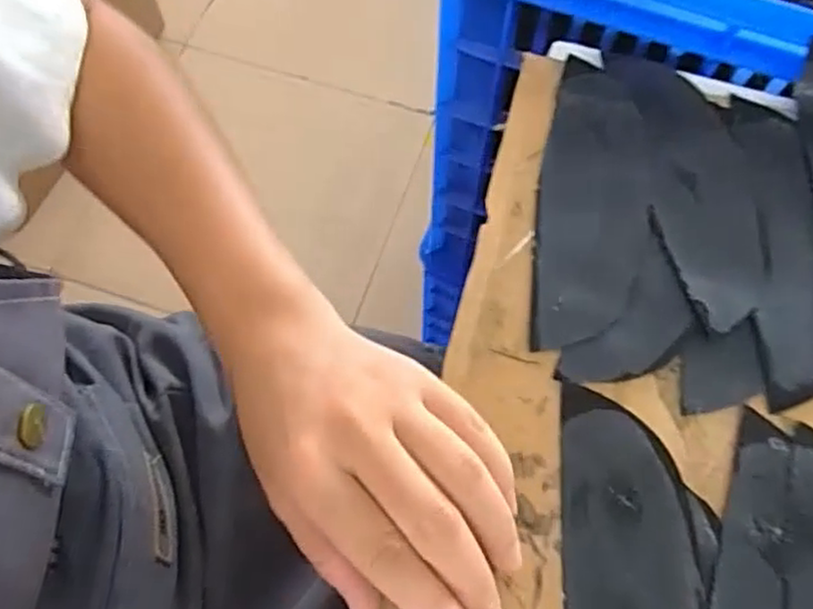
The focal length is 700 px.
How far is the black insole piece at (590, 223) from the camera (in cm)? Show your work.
Opposite edges: (577, 60), (564, 350)
True size ~ 13.0 cm
Apparent size = sqrt((577 - 564)**2 + (350 - 60)**2) = 290 px
Distance = focal length * true size / apparent size = 700 * 13.0 / 290 = 31.4 cm
